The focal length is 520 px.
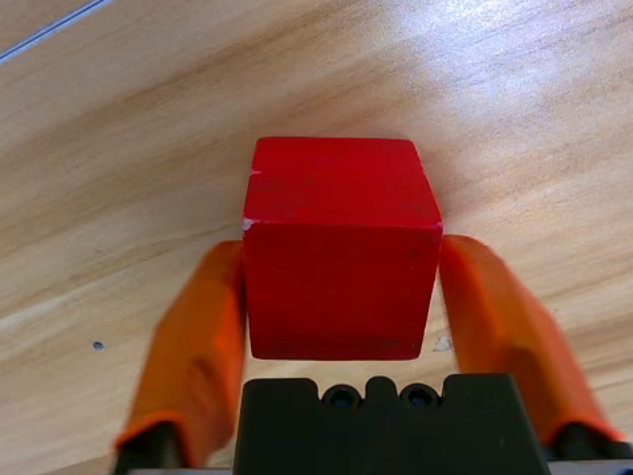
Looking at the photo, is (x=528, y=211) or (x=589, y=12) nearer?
(x=589, y=12)

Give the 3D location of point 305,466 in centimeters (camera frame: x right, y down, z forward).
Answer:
(-0.1, 3.0, 6.8)

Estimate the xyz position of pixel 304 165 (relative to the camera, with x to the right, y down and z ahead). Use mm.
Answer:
(-3, -16, 118)

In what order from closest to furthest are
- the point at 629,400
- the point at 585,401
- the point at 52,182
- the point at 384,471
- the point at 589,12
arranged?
the point at 384,471 < the point at 585,401 < the point at 589,12 < the point at 52,182 < the point at 629,400

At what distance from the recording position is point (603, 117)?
13.2 centimetres

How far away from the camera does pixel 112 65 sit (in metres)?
0.123

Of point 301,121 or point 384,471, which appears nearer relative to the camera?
point 384,471

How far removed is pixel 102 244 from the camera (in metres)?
0.154

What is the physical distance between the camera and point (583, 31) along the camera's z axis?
0.392 ft

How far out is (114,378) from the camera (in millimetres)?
189

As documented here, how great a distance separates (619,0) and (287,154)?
0.271ft

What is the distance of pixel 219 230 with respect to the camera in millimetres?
151

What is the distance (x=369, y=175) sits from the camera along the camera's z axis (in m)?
0.115

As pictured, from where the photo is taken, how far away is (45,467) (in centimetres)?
22.2

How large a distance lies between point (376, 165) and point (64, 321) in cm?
12.0

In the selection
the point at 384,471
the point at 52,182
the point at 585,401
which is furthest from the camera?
the point at 52,182

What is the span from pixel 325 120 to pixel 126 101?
50 millimetres

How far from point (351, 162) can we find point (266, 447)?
69mm

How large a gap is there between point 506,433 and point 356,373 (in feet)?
0.371

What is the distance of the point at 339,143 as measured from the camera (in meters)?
0.131

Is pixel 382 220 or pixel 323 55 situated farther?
pixel 323 55

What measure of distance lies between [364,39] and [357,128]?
0.073 feet

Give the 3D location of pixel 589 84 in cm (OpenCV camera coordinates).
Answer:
(6.7, -3.8, 12.7)
